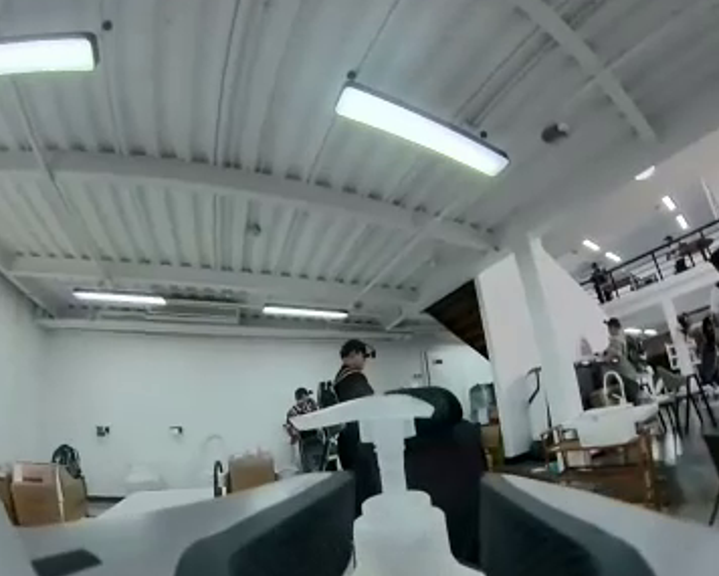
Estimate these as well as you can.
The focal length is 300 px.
distance from camera to point <138, 431> (metres)? Roughly is fine. -> 3.7
Which is nearer to us in this shot, point <352, 180> or point <154, 261>? -> point <352, 180>
I'd like to know the distance between point <427, 296> and point <154, 261>. [metres] Roughly is fine. -> 3.7
Say whether point <221, 316> sits closer to the lens than point <649, 498> does. Return a boolean. -> false
I'm wondering how far point <223, 312> is from point <138, 431>. [metres] Roughly is fine. -> 2.2
